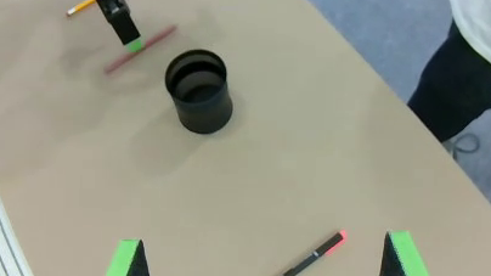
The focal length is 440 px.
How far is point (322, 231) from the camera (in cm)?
57.5
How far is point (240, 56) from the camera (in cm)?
69.1
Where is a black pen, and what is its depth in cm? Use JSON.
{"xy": [339, 237], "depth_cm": 56.2}
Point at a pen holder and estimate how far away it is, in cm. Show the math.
Location: (197, 74)
Edge pixels: (191, 50), (205, 133)
Span in pixels = √((205 - 191)² + (133 - 50)²) = 84 px
Physical span ≈ 11.9 cm
Distance from the camera = focal length · physical span / span in pixels = 440 · 11.9 / 84 = 62.3 cm
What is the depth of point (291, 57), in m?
0.69
